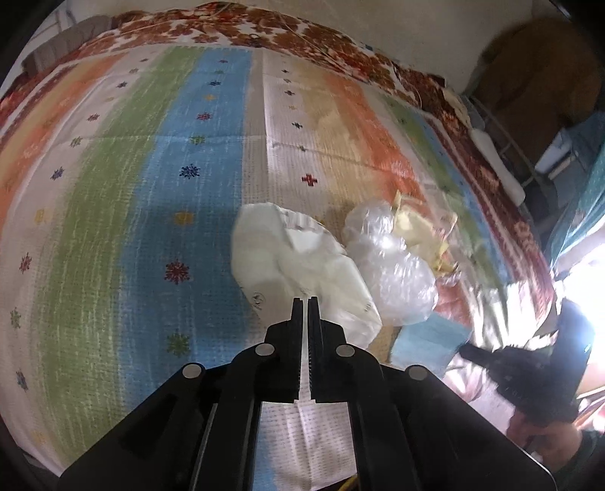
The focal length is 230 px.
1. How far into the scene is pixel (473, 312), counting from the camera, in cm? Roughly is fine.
The depth is 30 centimetres.
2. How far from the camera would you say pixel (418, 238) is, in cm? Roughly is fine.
Looks like 23 centimetres.
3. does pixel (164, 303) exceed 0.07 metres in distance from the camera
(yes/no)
yes
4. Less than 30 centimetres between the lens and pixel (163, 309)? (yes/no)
yes
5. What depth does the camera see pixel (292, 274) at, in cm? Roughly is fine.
About 13 centimetres.
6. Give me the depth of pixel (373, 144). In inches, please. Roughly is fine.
I'd say 15 inches.
